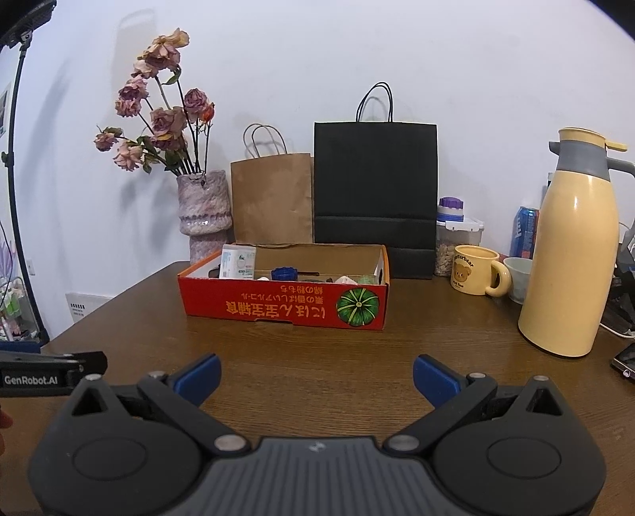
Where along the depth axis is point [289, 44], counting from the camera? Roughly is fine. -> ~55cm
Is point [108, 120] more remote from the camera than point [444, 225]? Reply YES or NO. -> YES
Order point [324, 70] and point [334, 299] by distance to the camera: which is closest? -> point [334, 299]
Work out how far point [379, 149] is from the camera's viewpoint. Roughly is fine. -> ~53cm
